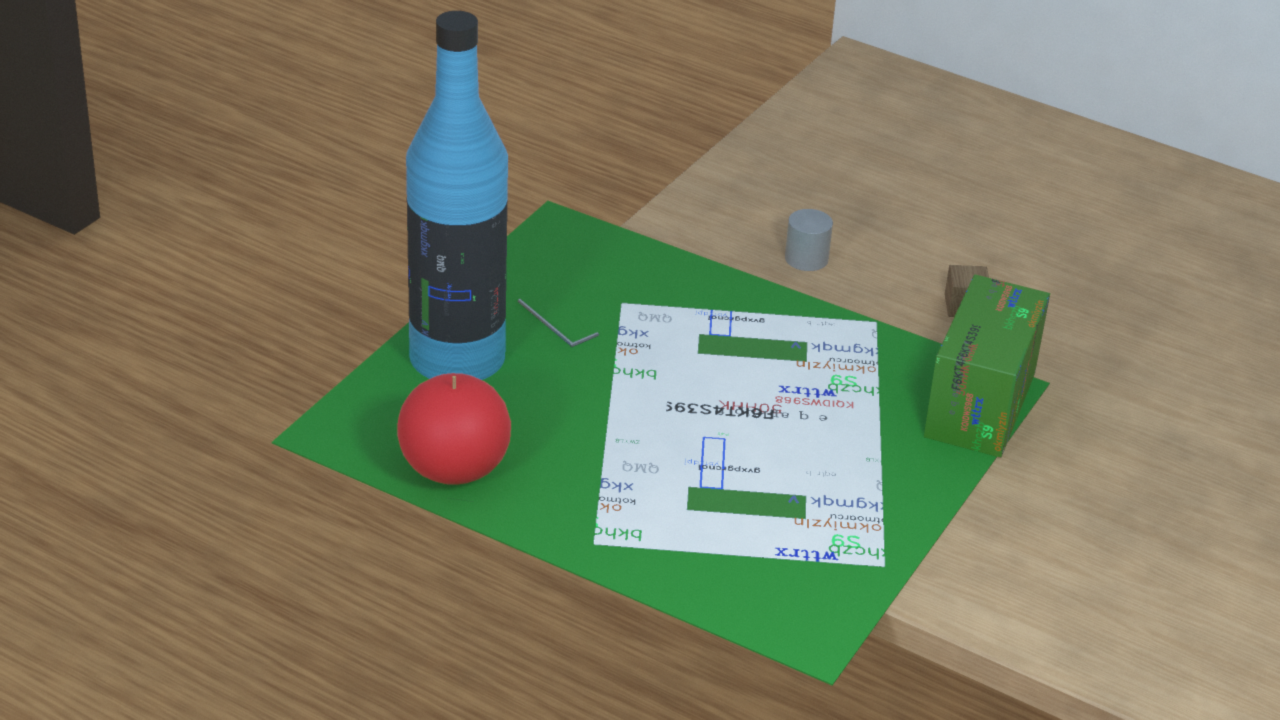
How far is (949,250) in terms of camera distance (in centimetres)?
197.9

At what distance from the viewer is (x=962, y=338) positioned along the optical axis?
1740 millimetres

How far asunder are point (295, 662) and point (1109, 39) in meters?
1.07

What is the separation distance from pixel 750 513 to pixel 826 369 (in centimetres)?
19.0

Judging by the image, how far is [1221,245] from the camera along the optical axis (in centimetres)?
200.5

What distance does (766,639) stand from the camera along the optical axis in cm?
158.7

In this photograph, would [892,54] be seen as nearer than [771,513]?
No

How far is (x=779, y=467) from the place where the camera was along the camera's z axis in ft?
5.69

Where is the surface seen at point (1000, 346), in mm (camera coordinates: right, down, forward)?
(272, -10, 1735)

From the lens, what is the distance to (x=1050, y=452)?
176.7cm

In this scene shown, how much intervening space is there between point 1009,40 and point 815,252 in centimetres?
37.5

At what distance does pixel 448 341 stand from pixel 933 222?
0.48 metres

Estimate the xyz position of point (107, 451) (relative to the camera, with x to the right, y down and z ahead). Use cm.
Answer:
(-63.0, 10.8, 271.8)

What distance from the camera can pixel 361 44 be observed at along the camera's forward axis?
11.494ft

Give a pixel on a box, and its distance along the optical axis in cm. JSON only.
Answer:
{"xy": [986, 365], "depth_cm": 171.5}

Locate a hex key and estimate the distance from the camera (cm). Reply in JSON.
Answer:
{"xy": [555, 330], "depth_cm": 185.4}

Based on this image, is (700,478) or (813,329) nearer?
(700,478)

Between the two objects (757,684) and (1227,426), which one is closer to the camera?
(1227,426)

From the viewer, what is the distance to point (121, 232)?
10.095ft
